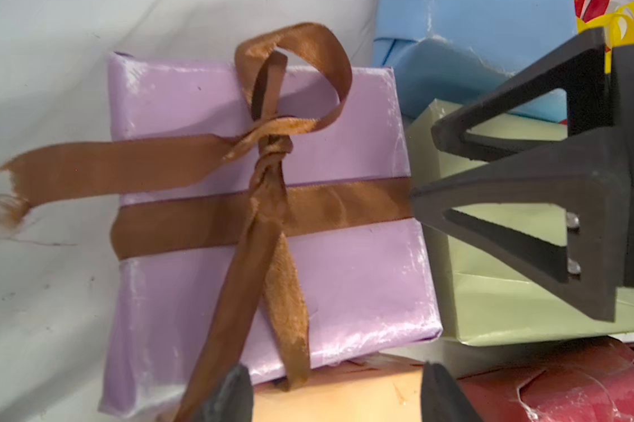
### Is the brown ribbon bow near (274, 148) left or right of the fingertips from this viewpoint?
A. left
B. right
A.

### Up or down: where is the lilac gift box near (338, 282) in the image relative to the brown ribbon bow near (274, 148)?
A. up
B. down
B.

